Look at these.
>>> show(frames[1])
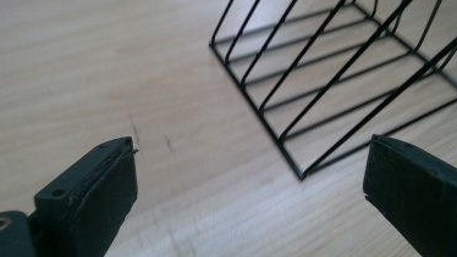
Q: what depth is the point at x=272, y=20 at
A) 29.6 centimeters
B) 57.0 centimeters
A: A
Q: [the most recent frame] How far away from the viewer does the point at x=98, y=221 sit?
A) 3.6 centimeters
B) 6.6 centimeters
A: B
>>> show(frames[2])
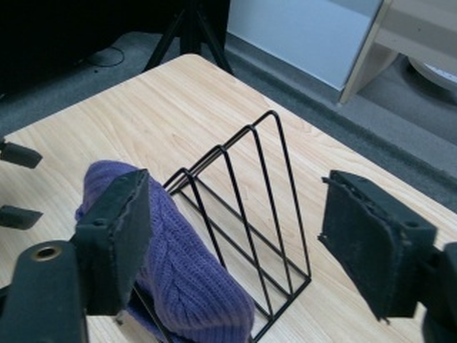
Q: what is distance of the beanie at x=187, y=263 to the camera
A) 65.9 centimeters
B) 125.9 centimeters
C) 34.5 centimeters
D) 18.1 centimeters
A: D
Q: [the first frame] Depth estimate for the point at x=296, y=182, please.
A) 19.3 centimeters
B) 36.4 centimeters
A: A
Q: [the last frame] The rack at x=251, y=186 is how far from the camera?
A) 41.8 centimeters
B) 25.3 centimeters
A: A
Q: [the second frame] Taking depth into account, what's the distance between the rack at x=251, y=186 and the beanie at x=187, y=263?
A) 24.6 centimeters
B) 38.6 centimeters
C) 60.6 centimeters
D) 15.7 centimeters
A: A
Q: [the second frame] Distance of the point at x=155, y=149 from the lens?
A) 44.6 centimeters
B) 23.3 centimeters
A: A
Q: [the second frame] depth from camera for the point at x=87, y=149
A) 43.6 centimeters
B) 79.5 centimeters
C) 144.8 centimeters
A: A
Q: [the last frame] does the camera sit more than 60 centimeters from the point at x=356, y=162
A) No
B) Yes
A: A
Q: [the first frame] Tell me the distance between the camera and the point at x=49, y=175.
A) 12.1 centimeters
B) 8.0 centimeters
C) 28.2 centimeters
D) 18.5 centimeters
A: D
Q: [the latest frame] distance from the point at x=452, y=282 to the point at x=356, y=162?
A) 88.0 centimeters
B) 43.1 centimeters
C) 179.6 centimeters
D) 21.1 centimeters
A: B
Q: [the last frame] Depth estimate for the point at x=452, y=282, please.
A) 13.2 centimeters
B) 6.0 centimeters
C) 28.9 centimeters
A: B
